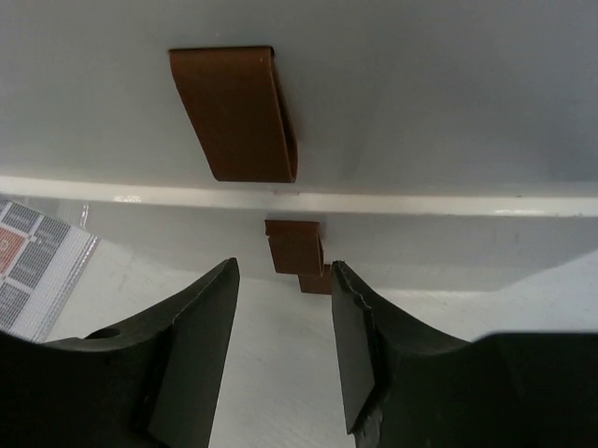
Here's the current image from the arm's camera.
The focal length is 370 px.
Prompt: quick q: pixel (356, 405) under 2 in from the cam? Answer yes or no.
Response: No.

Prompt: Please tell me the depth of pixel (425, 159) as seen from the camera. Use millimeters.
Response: I'd say 115 mm.

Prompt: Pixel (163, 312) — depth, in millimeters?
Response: The depth is 92 mm.

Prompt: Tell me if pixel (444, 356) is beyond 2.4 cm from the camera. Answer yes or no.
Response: Yes.

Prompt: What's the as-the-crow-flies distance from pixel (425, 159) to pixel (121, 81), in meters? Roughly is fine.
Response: Around 0.09 m, point to point.

